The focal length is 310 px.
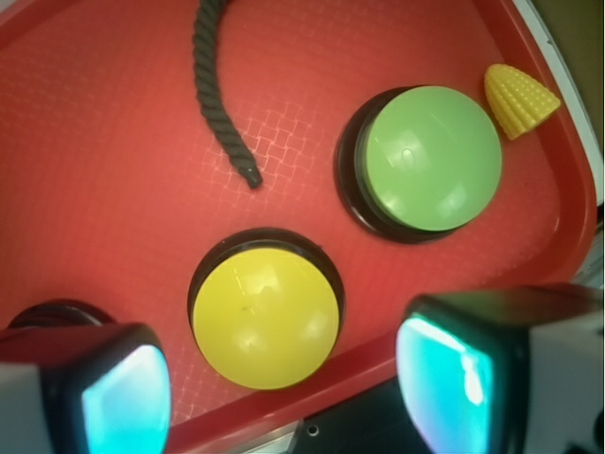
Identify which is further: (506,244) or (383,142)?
(506,244)

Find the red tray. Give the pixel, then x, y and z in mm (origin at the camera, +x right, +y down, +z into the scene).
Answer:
[104,171], at (-105, -34, 174)

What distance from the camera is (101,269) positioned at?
0.176 meters

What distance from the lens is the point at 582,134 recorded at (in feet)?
0.655

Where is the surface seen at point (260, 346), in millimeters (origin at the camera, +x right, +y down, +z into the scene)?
(-12, 53, 143)

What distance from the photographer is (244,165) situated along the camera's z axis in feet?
0.548

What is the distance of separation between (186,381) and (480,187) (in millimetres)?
191

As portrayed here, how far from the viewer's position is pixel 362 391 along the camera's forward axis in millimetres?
168

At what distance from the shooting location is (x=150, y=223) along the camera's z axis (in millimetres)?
176

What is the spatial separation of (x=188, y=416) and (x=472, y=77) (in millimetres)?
267

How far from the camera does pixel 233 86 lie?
0.175 m

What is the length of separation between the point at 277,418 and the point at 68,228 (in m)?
0.160

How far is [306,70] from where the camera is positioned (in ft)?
0.579

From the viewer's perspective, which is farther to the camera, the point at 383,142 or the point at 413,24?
the point at 413,24

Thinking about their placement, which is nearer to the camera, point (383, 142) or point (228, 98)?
point (383, 142)

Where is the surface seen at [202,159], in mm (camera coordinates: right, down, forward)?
(-48, -41, 176)

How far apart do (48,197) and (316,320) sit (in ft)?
0.548

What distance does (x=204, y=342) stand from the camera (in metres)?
0.144
